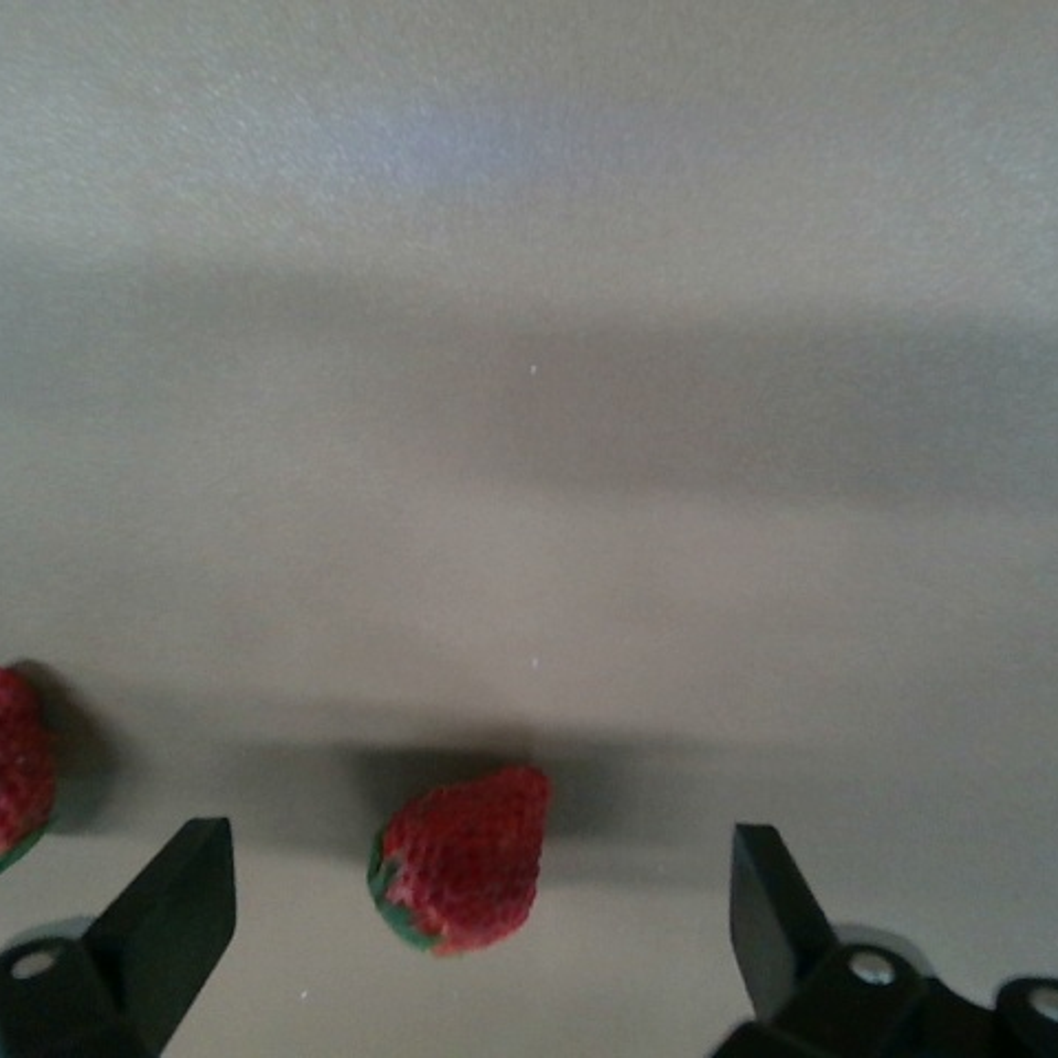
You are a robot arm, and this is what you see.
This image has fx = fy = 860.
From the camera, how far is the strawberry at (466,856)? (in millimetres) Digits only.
153

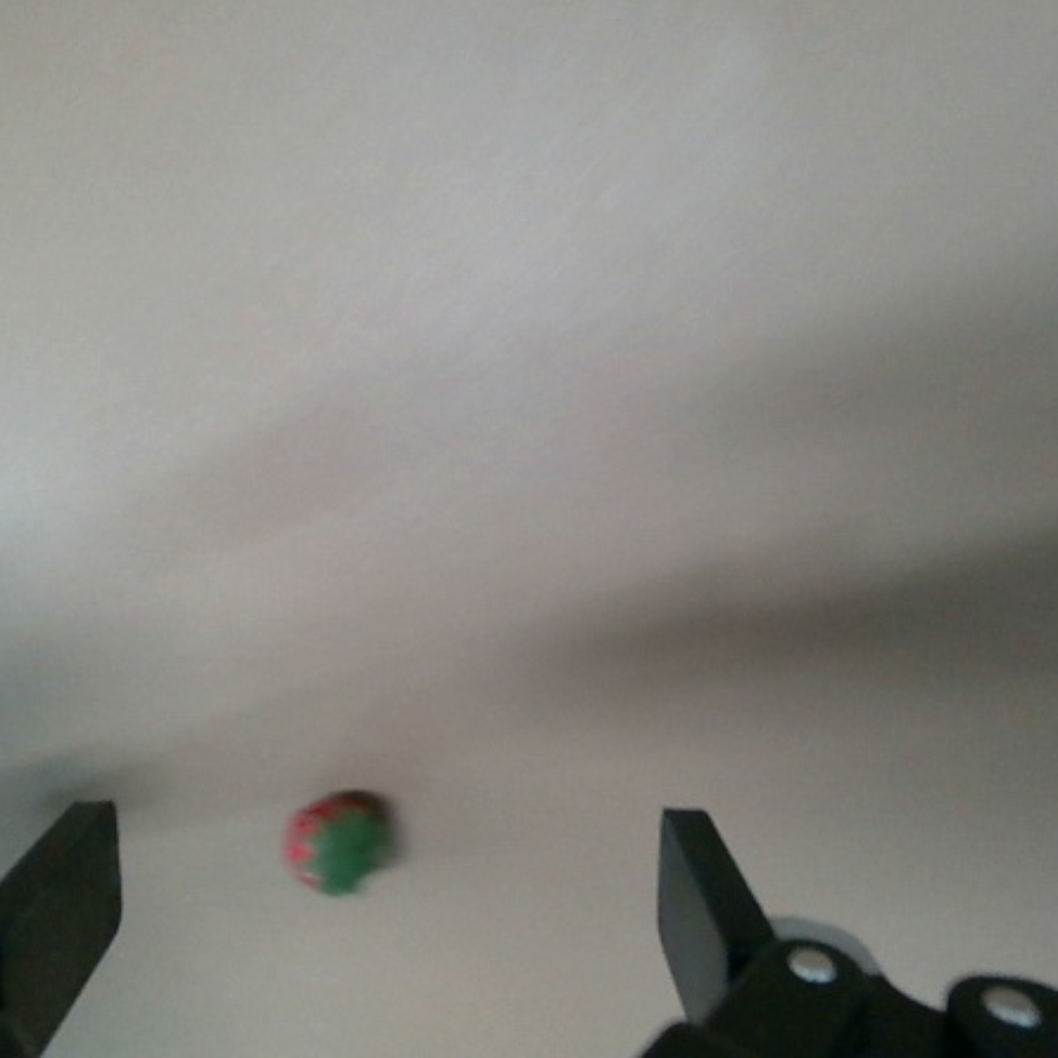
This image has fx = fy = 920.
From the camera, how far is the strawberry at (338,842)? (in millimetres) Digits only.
301

